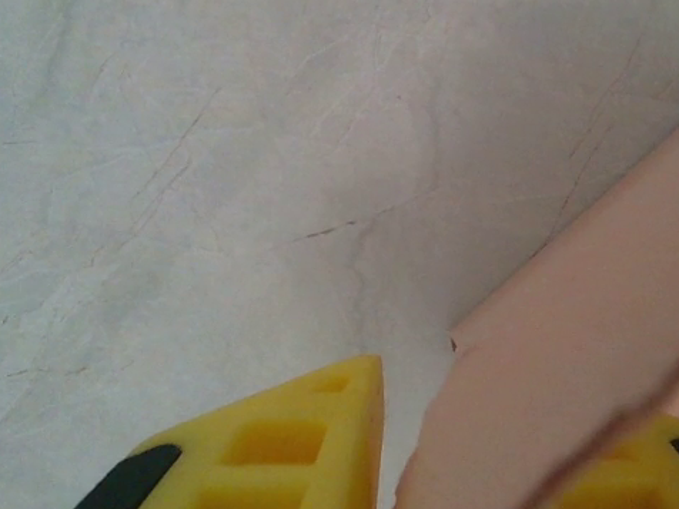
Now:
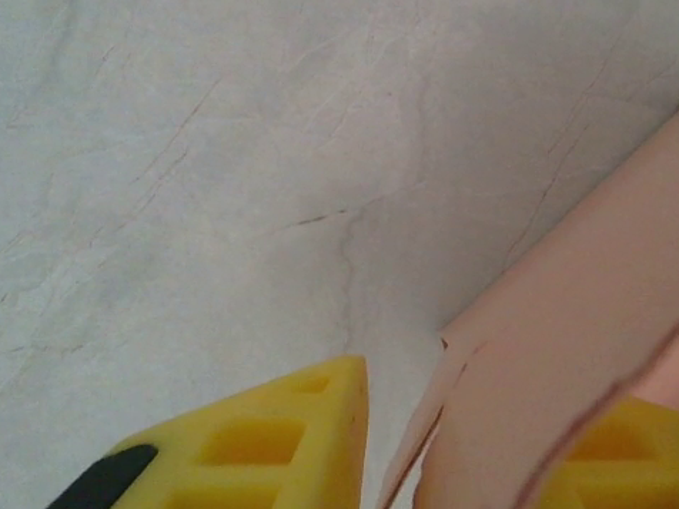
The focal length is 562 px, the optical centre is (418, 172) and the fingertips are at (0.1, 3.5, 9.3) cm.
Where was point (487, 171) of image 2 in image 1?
[504, 177]
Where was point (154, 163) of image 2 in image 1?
[155, 176]
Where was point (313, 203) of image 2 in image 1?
[321, 214]
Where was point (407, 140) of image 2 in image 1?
[418, 146]
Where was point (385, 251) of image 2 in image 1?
[398, 263]
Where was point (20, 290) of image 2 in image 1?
[22, 311]
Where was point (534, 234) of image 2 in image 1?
[555, 242]
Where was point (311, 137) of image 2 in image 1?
[318, 145]
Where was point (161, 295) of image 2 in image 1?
[166, 314]
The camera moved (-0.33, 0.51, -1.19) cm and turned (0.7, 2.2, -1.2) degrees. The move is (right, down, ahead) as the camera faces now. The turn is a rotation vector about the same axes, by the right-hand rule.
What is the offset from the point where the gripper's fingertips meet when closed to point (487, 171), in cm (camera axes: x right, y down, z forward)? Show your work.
Same point in image 1: (504, 177)
Lens distortion: small
With the camera's turn undone = (504, 177) rotated by (-0.7, -2.2, 1.2) degrees = (482, 185)
Parallax in y = 185 − 171 = 14 px
Pixels from centre = 185 − 172 = 13 px
Depth = (focal length × move down − pixels from centre × move ahead) ÷ parallax = (562 × 0.51 − 13 × (-1.19)) ÷ 14 = (286.62 − (-15.47)) ÷ 14 = 302.09 ÷ 14 = 21.6 cm
Right of the camera = (x − centre x) × depth ÷ focal length = (487 − 418) × 21.6 ÷ 562 = 2.7 cm
Down from the camera = (y − centre y) × depth ÷ focal length = (171 − 172) × 21.6 ÷ 562 = 0.0 cm
From the fingertips = (right, down, depth) − fingertips = (2.7, 0.0, 21.6) − (0.1, 3.5, 9.3) = (2.6, -3.5, 12.3) cm
If I closed now, would that point be between the fingertips? no
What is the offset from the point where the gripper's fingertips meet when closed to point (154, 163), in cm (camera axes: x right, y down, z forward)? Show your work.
Same point in image 1: (155, 176)
Lens distortion: small
With the camera's turn undone = (155, 176) rotated by (-0.7, -2.2, 1.2) degrees = (128, 177)
Parallax in x = 128 − 154 = -26 px
Pixels from centre = 128 − 418 = -290 px
Depth = (focal length × move right − pixels from centre × move ahead) ÷ parallax = (562 × (-0.33) − (-290) × (-1.19)) ÷ (-26) = (-185.46 − 345.1) ÷ (-26) = -530.56 ÷ (-26) = 20.4 cm
Right of the camera = (x − centre x) × depth ÷ focal length = (154 − 418) × 20.4 ÷ 562 = -9.6 cm
Down from the camera = (y − centre y) × depth ÷ focal length = (163 − 172) × 20.4 ÷ 562 = -0.3 cm
From the fingertips = (right, down, depth) − fingertips = (-9.6, -0.3, 20.4) − (0.1, 3.5, 9.3) = (-9.7, -3.8, 11.1) cm
If I closed now, would that point be between the fingertips? no
